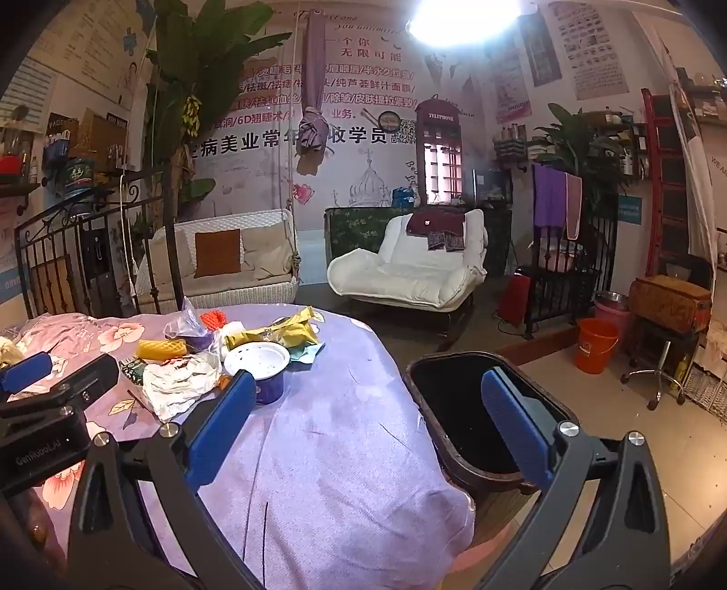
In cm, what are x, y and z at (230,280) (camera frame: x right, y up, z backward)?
(-85.7, 8.5, -158.9)

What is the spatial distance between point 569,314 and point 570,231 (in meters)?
0.64

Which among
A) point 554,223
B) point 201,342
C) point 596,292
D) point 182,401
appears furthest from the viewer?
point 596,292

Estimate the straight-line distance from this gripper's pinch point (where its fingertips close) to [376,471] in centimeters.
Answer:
15.6

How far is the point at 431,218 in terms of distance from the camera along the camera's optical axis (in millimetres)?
1928

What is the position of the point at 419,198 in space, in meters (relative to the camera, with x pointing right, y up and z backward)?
(0.525, 0.993, -2.763)

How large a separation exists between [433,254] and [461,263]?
0.20 m

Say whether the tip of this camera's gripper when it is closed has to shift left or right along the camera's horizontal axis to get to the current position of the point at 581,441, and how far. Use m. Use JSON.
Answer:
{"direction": "right", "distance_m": 0.058}

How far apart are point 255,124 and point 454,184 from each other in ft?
7.18

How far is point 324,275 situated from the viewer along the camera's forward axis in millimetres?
2768

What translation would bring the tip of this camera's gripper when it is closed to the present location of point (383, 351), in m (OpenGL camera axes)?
(0.024, -0.062, -0.342)

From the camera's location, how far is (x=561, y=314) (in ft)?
4.87

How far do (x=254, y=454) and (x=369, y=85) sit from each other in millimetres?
3202

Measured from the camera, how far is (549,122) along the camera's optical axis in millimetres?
1865

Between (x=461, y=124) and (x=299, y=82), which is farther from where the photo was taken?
(x=461, y=124)

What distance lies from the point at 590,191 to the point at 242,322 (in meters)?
1.97

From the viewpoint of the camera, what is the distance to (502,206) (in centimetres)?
270.6

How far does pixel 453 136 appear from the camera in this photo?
103.22 inches

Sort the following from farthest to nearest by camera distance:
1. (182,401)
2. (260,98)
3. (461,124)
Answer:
(461,124) > (260,98) > (182,401)

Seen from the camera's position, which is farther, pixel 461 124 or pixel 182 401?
pixel 461 124

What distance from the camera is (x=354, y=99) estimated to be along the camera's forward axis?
2385mm

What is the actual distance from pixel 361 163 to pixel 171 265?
2224 millimetres

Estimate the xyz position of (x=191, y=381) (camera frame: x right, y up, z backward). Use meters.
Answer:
(-0.226, -0.112, -0.294)

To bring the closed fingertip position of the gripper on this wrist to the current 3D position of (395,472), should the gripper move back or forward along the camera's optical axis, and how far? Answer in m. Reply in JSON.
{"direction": "forward", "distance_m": 0.090}

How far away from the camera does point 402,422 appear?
0.28m

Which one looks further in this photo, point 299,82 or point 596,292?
point 299,82

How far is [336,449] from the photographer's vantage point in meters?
0.25
